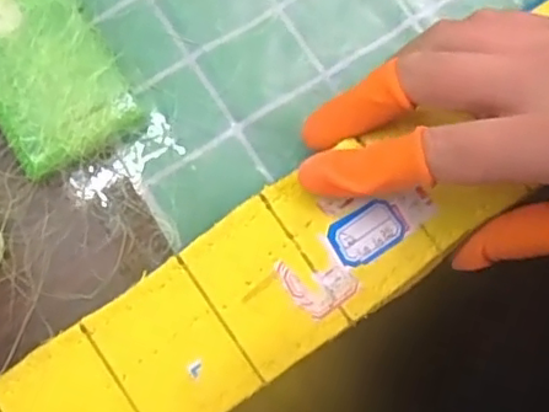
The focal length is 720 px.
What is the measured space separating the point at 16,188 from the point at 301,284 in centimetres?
12.6

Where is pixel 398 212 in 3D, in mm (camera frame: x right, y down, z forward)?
(48, 3, 291)

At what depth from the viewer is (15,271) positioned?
0.295m

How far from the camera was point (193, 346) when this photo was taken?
27.1 centimetres

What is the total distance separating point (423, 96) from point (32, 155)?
15.8 cm

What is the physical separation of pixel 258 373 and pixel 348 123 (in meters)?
0.104

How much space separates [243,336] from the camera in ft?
0.898

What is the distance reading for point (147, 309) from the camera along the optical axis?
273mm

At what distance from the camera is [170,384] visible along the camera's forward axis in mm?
267

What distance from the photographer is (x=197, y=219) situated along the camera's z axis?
1.008 ft

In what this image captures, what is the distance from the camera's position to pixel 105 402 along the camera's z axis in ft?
0.861

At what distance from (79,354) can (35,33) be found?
140mm

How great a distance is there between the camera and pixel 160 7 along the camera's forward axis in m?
0.329

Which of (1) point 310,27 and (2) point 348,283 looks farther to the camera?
(1) point 310,27

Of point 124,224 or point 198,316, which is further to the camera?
point 124,224

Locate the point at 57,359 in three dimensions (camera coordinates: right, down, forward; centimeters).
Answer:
(-8.2, 5.8, 26.3)

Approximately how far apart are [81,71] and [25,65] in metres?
0.024

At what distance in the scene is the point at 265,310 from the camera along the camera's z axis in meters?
0.277

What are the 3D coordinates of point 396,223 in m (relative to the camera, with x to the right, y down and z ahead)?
(0.047, 0.007, 0.290)

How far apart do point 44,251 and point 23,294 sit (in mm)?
20
